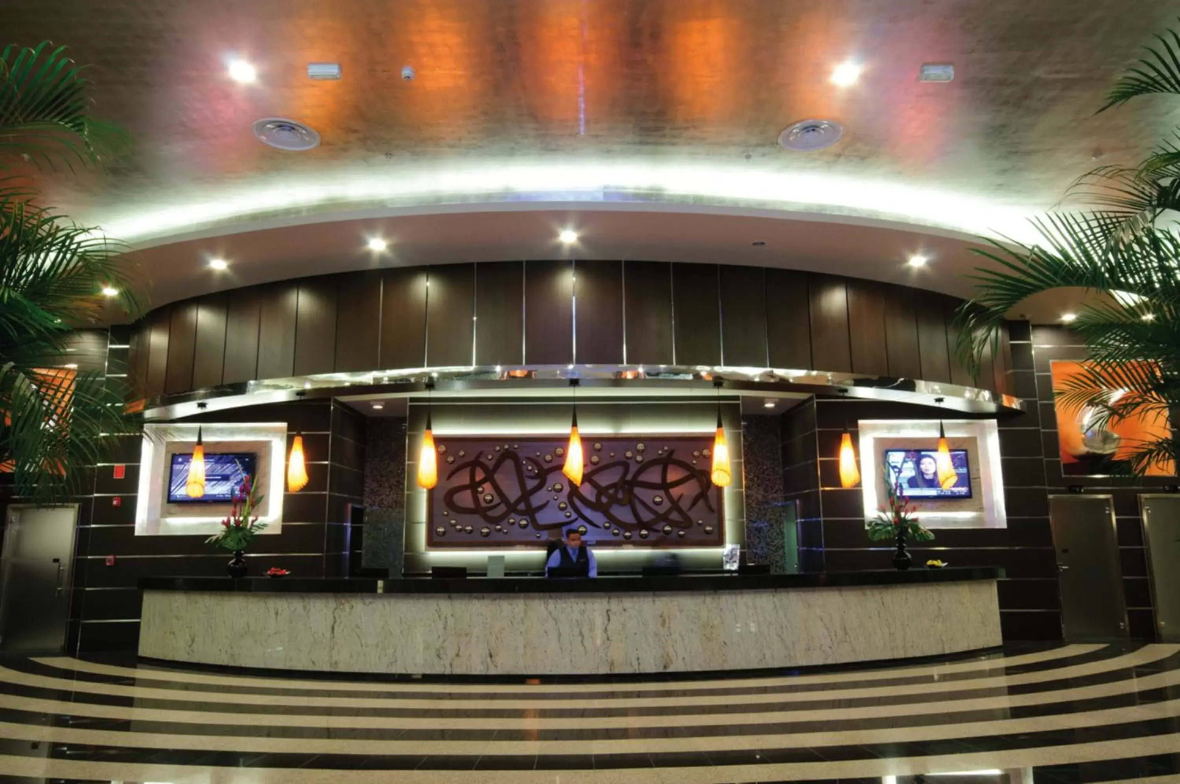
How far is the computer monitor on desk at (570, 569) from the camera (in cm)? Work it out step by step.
Edge pixels: (546, 571), (588, 570)
Physical size ≈ 39.2 cm
Apparent size = √((588 - 546)² + (571 - 570)²) = 42 px
Focal length ≈ 820 px
Depth = focal length · physical size / apparent size = 820 · 39.2 / 42 = 765.3 cm
